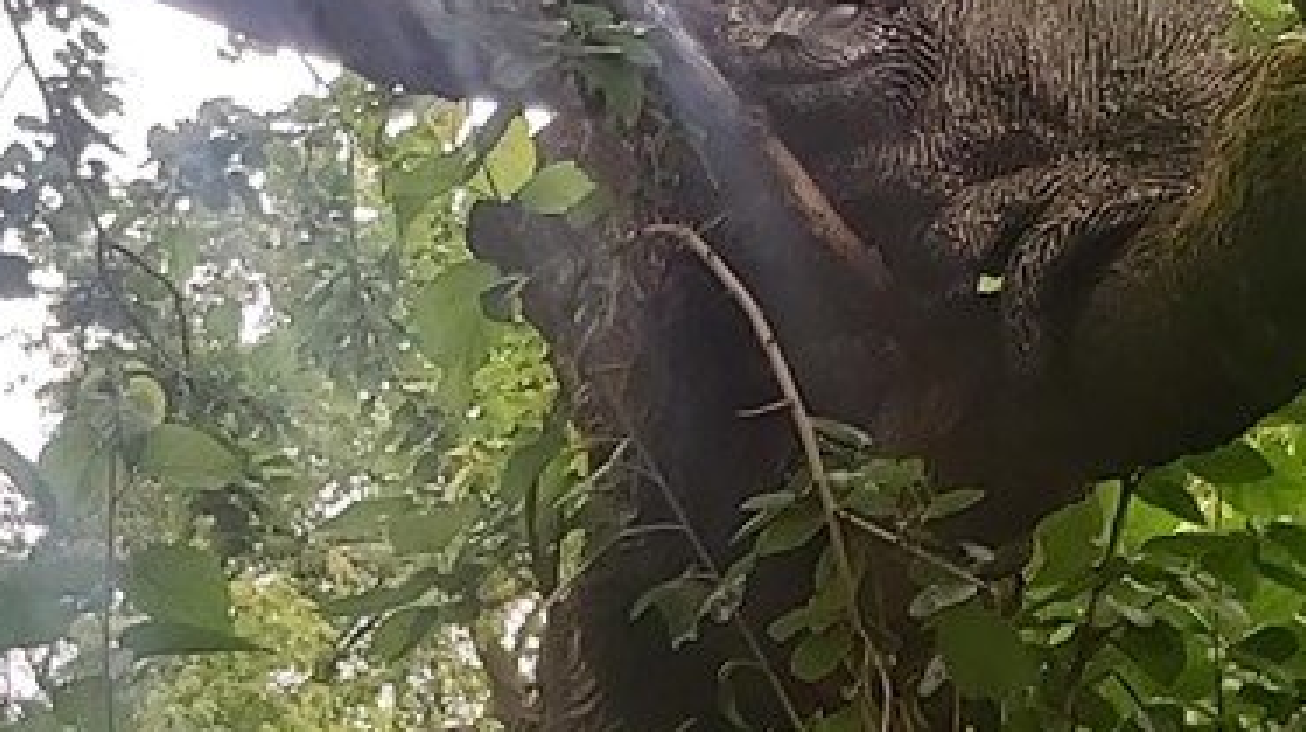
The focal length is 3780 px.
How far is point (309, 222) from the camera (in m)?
3.928
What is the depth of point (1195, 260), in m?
3.378
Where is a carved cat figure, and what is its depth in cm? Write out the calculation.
Pixel: (989, 110)
Endpoints: (730, 47), (1206, 152)
Span in the image = √((1206 − 730)² + (152 − 47)²) = 487 px
Actual span ≈ 49.4 cm
Depth = focal length × actual span ÷ span in the image = 3780 × 49.4 ÷ 487 = 383.4 cm
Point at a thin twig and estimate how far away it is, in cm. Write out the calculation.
Pixel: (786, 397)
Endpoints: (688, 225), (877, 653)
Span in the image = √((877 − 688)² + (653 − 225)²) = 468 px
Actual span ≈ 39.2 cm
Depth = focal length × actual span ÷ span in the image = 3780 × 39.2 ÷ 468 = 316.6 cm
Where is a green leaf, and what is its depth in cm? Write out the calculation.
Pixel: (180, 639)
Endpoints: (117, 639), (260, 646)
Span in the image = √((260 − 117)² + (646 − 639)²) = 143 px
Actual span ≈ 9.8 cm
Depth = focal length × actual span ÷ span in the image = 3780 × 9.8 ÷ 143 = 259.0 cm
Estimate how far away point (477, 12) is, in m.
3.212
